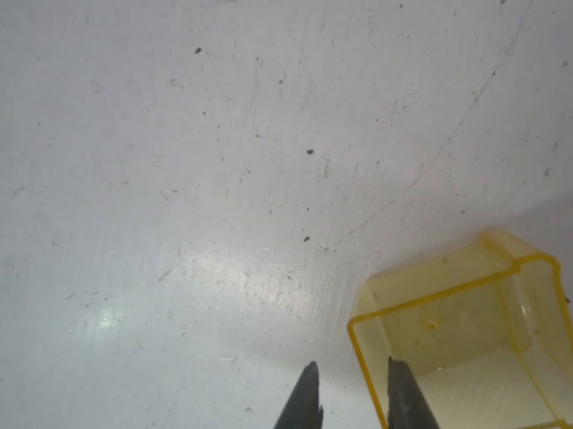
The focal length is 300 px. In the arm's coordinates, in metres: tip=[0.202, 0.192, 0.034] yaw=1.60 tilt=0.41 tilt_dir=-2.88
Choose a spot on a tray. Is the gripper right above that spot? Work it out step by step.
Tray: at (475, 344)
Going straight down, the gripper lands at: (344, 335)
Offset right in the picture ≈ 0.048 m
Offset up in the picture ≈ 0.001 m
Picture right, in the arm's axes = (cos(yaw), sin(yaw)) = (cos(1.60), sin(1.60)) = (-0.029, 1.000)
Picture up, in the arm's axes = (-sin(yaw), cos(yaw)) = (-1.000, -0.029)
Move = offset right × picture right + offset up × picture up = 0.048 × (-0.029, 1.000) + 0.001 × (-1.000, -0.029) = (-0.002, 0.048) m
Target = tip + move = (0.202, 0.192) + (-0.002, 0.048) = (0.200, 0.240) m
Distance to move = √((-0.002)² + 0.048²) = 0.048 m
Lined up (within 0.02 m)? 0.048 ≥ 0.02, so no
